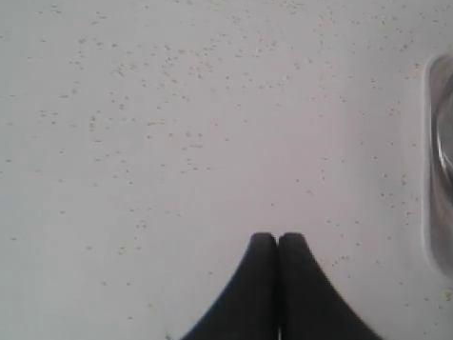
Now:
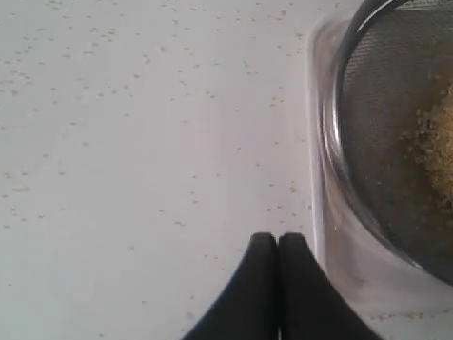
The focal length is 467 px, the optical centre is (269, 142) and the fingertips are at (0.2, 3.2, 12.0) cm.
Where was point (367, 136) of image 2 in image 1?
out of view
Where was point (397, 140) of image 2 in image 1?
out of view
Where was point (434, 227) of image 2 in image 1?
out of view
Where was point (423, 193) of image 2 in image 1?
out of view
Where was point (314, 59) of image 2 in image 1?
[429, 83]
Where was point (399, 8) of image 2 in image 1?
out of view
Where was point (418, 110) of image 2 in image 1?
out of view
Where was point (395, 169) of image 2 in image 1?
out of view
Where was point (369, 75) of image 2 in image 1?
out of view
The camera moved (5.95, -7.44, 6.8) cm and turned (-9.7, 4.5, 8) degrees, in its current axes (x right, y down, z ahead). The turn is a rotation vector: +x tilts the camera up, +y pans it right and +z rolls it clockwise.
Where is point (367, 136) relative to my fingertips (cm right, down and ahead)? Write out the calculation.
Match in image 1: out of view, so can't triangulate
Depth by eye: about 30.7 cm
Right of the camera = (x - centre x) * depth / focal length = (367 - 269) * 30.7 / 467 = 6.4 cm
Down from the camera = (y - centre y) * depth / focal length = (136 - 142) * 30.7 / 467 = -0.4 cm
From the fingertips = (right, down, depth) - fingertips = (6.4, -0.4, 30.7) - (0.2, 3.2, 12.0) = (6.2, -3.6, 18.7) cm
Would closing now pinch that exact spot? no
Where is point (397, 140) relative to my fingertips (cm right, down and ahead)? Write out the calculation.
Match in image 1: out of view, so can't triangulate
Depth by eye: about 30.7 cm
Right of the camera = (x - centre x) * depth / focal length = (397 - 269) * 30.7 / 467 = 8.4 cm
Down from the camera = (y - centre y) * depth / focal length = (140 - 142) * 30.7 / 467 = -0.1 cm
From the fingertips = (right, down, depth) - fingertips = (8.4, -0.1, 30.7) - (0.2, 3.2, 12.0) = (8.2, -3.3, 18.7) cm
Would closing now pinch that exact spot? no
